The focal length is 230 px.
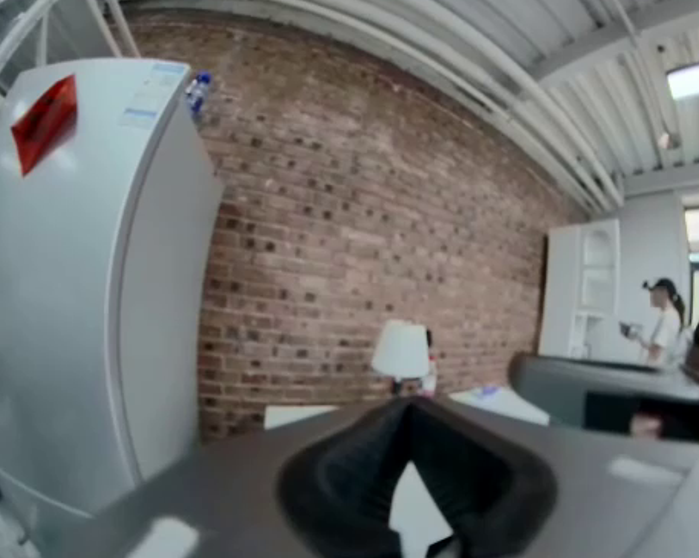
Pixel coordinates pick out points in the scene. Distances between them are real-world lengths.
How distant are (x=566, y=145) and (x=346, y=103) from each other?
190.2 cm

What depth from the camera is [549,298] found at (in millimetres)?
1285

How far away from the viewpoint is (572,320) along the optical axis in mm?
1093

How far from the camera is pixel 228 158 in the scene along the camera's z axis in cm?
85.1

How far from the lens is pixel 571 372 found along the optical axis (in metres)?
0.074

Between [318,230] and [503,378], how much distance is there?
1.503 m

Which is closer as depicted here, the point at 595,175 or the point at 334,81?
the point at 334,81

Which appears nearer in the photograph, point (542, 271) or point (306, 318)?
point (306, 318)

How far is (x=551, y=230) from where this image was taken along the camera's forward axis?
1.344 m

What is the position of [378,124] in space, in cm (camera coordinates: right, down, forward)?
(11.3, -76.8, 102.5)

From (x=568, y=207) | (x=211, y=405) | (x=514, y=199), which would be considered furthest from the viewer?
(x=568, y=207)

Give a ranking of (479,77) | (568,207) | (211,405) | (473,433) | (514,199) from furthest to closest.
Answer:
(568,207), (514,199), (479,77), (211,405), (473,433)

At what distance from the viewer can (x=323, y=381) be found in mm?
950

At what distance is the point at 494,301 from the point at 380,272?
80.4 cm

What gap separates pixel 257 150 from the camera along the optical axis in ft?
2.891

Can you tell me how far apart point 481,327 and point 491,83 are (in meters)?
1.482

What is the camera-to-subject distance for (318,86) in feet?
3.087

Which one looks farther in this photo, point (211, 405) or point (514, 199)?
point (514, 199)

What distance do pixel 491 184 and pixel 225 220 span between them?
4.853 ft

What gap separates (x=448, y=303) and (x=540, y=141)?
5.229ft

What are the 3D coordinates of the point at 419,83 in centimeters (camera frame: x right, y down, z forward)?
(35.8, -118.8, 110.5)

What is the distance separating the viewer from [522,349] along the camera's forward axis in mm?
1330

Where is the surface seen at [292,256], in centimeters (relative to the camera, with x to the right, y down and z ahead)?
(-22.4, -9.0, 92.6)
